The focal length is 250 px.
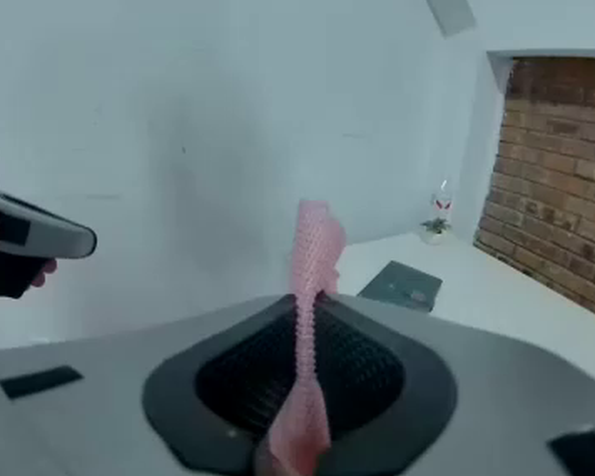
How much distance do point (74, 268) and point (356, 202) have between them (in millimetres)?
850

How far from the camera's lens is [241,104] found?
0.55 meters

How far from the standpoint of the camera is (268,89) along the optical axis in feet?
1.80

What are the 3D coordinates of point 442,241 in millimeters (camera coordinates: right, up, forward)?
(474, -29, 786)

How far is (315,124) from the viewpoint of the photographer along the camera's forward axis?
0.64 metres

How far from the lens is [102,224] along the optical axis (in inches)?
21.98

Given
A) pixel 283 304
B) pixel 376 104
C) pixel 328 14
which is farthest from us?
pixel 376 104

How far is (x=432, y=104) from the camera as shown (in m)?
0.75

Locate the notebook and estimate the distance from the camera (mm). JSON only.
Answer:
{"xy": [400, 286], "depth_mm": 562}

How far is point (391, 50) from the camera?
0.61 m

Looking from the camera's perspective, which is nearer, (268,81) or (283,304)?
(283,304)

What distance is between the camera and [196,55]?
45.5 centimetres

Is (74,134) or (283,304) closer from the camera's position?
(283,304)

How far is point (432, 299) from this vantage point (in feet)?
1.69

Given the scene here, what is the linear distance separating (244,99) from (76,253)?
0.51 metres

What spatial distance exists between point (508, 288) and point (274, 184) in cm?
68.7

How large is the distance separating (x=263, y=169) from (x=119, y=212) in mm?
383

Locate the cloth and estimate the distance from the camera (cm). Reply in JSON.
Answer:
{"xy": [310, 299], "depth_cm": 11.0}

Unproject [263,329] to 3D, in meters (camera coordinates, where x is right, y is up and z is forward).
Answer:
(-0.012, -0.032, 0.089)
